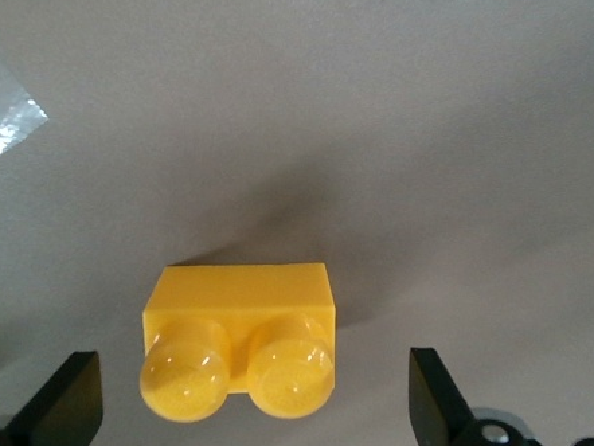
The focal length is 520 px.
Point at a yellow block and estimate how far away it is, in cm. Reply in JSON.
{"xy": [227, 328], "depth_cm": 16.9}
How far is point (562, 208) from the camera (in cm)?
20.6
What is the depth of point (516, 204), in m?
0.204
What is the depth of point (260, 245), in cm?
20.2
